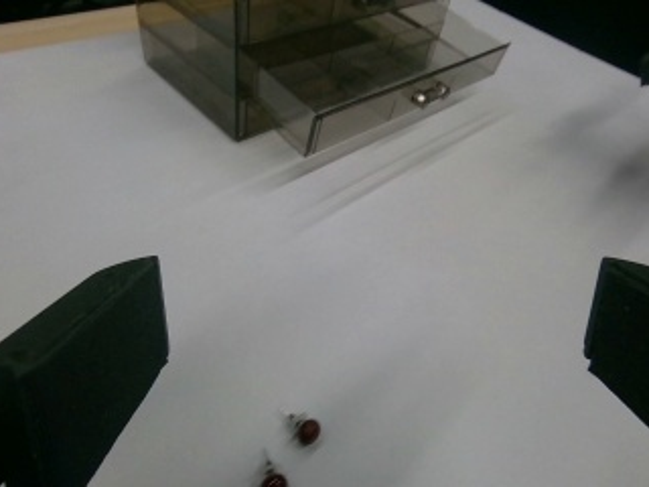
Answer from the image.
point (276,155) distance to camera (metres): 0.328
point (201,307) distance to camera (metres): 0.239
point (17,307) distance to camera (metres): 0.224
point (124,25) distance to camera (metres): 0.444
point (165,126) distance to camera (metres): 0.328
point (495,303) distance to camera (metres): 0.269
